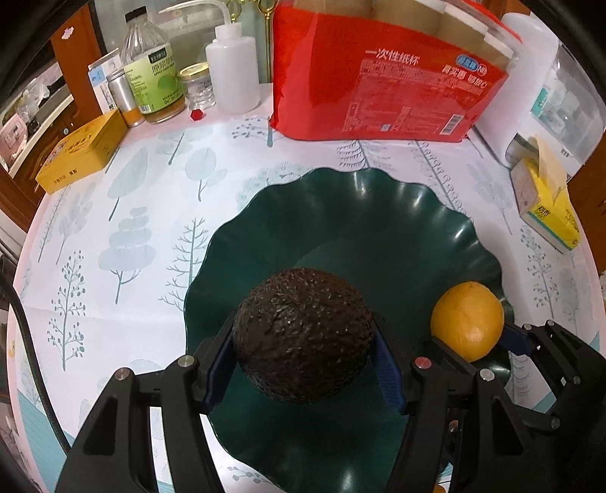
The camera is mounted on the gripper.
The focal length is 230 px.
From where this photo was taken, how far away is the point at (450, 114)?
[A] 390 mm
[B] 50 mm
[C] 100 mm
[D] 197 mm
D
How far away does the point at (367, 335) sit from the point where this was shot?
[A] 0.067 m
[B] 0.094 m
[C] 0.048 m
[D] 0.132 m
B
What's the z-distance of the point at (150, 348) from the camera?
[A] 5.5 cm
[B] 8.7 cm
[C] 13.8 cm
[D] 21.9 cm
C
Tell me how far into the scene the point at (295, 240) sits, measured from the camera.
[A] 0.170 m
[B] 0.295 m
A
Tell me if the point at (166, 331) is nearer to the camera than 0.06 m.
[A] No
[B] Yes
A
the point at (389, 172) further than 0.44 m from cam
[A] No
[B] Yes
A
